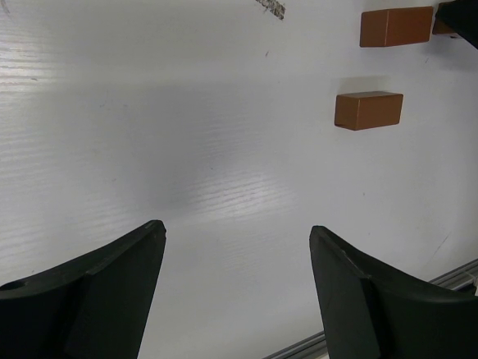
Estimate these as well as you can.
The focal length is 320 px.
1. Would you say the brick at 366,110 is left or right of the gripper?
right
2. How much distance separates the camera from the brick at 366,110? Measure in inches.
11.6 inches
